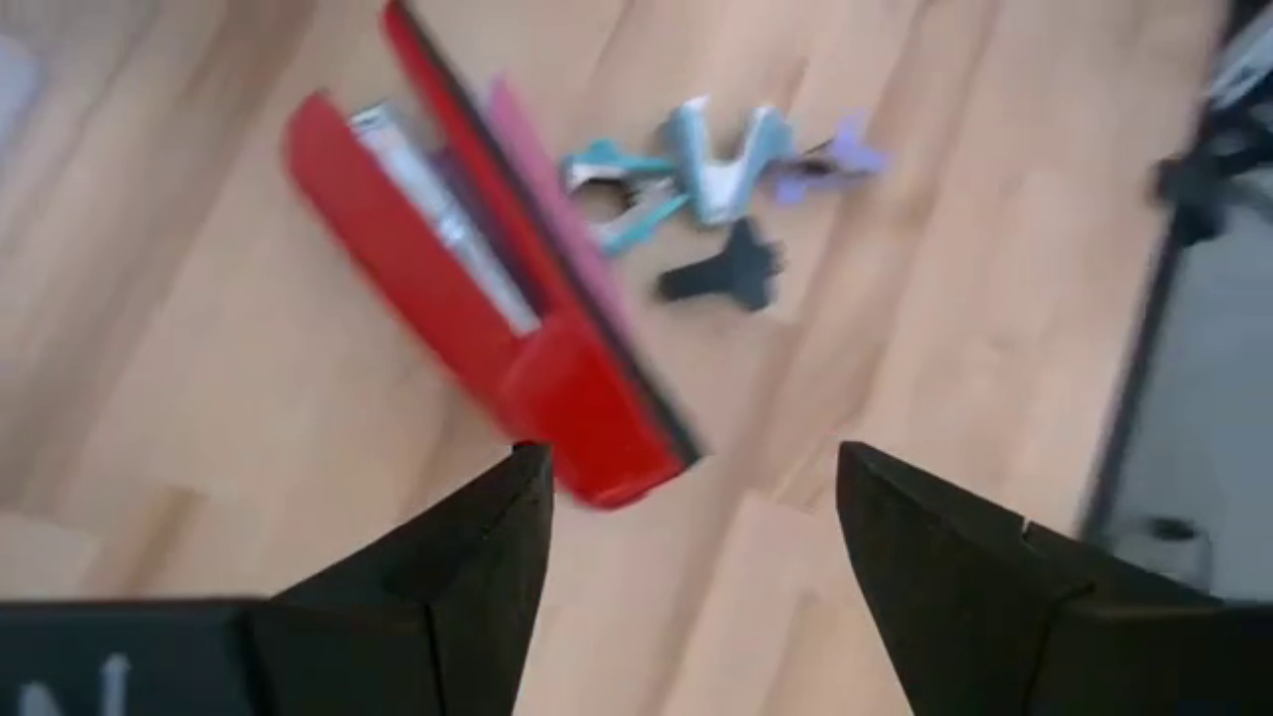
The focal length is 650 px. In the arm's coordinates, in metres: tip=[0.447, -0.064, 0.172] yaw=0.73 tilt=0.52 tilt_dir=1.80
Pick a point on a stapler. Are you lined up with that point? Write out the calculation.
Stapler: pixel (553, 374)
Where the gripper would land: (598, 458)
Offset right in the image ~ -0.013 m
Offset up in the image ~ 0.025 m
Image right, in the arm's axes = (cos(yaw), sin(yaw)) = (cos(0.73), sin(0.73)) = (0.745, 0.667)
Image up, in the arm's axes = (-sin(yaw), cos(yaw)) = (-0.667, 0.745)
Move = offset right * image right + offset up * image up = -0.013 * (0.745, 0.667) + 0.025 * (-0.667, 0.745) = (-0.026, 0.010) m
New position = tip + move = (0.447, -0.064) + (-0.026, 0.010) = (0.421, -0.054) m
Length of the move = sqrt((-0.026)**2 + 0.010**2) = 0.028 m
Lined up (within 0.02 m)? 0.028 >= 0.02, so no
